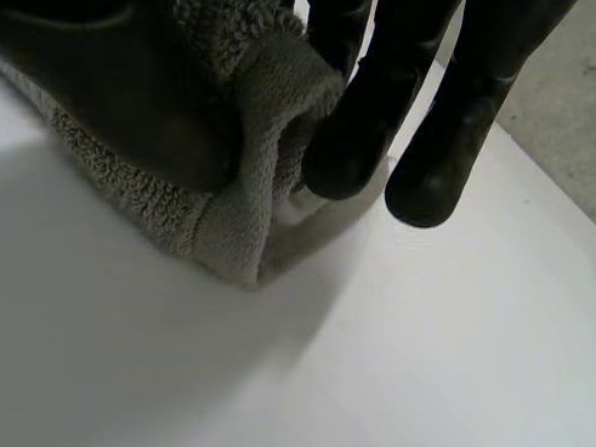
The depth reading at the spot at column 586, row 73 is fifty-five centimetres.
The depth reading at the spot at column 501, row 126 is sixty centimetres.
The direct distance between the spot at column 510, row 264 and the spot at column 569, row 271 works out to twelve centimetres.
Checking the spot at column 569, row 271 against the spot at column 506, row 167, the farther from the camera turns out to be the spot at column 506, row 167.
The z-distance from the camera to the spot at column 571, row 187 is sixty centimetres.
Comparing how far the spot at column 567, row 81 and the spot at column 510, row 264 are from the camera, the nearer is the spot at column 510, row 264.
